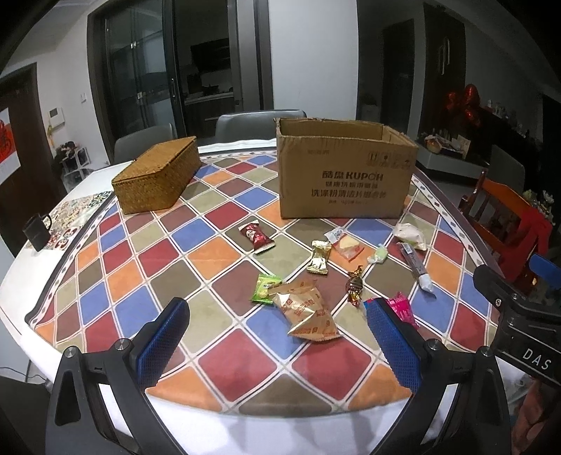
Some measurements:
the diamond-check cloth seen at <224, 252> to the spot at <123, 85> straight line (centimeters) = 197.4
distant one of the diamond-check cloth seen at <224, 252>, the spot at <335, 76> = spot at <335, 76>
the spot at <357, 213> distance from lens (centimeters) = 36.8
